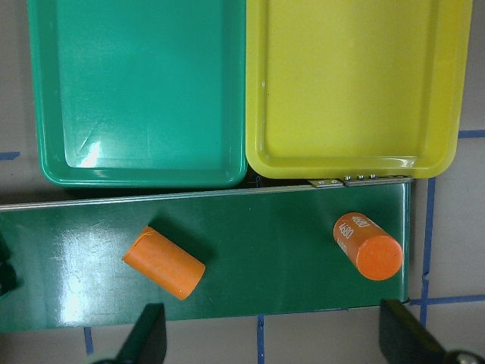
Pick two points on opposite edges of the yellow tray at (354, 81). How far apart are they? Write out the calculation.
True size ≈ 26.4 cm
Edge pixels: (246, 89), (462, 89)
Size in the image = 462 - 246 = 216 px
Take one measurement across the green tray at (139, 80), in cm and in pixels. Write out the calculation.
True size ≈ 24.9 cm
Edge pixels: (34, 93), (243, 93)
Size in the image = 243 - 34 = 209 px
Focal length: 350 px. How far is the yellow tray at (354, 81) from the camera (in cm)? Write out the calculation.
Depth = focal length × true size / size in the image = 350 × 26.4 / 216 = 42.8 cm
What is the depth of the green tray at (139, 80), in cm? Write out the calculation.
Depth = focal length × true size / size in the image = 350 × 24.9 / 209 = 41.7 cm
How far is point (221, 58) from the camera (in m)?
0.436
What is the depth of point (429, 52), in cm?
44.2
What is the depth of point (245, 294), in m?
0.422
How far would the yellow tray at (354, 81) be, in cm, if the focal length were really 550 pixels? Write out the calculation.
Depth = focal length × true size / size in the image = 550 × 26.4 / 216 = 67.2 cm
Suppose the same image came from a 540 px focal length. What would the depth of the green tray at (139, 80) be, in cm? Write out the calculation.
Depth = focal length × true size / size in the image = 540 × 24.9 / 209 = 64.3 cm
